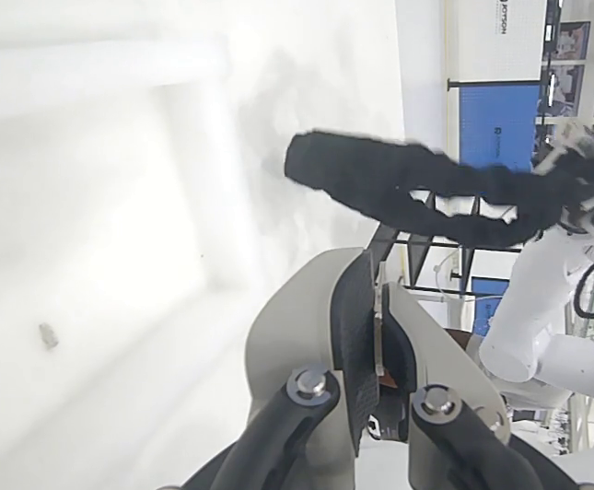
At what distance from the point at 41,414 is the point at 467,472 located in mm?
190

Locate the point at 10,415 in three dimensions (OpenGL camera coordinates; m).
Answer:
(-0.114, -0.068, -0.185)

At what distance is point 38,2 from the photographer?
207 mm

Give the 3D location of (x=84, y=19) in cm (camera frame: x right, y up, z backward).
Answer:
(-9.9, 10.6, -22.7)

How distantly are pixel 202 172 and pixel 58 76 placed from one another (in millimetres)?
86

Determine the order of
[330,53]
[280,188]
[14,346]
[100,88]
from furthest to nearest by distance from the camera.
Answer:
[330,53]
[280,188]
[100,88]
[14,346]

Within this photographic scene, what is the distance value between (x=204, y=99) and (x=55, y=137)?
8.0 centimetres

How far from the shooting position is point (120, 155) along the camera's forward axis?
234 mm

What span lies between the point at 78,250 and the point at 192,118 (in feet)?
0.314

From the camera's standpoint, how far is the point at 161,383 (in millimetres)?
256

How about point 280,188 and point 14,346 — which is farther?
point 280,188

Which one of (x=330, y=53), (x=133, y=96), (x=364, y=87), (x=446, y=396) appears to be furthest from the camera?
(x=364, y=87)

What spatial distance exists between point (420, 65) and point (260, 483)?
3718mm

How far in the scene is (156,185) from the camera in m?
0.254

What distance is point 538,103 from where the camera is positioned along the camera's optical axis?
3.605 metres

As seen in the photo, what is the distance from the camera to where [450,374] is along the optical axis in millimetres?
90

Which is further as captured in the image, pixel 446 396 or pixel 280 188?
pixel 280 188

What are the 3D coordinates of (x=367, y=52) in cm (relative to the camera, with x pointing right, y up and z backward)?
(9.2, 24.9, -57.5)

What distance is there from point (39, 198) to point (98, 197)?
2.8 cm

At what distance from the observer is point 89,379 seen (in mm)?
216

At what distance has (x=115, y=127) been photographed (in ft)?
0.762

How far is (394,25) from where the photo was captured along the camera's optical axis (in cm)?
65.3

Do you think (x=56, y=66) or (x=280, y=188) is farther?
(x=280, y=188)
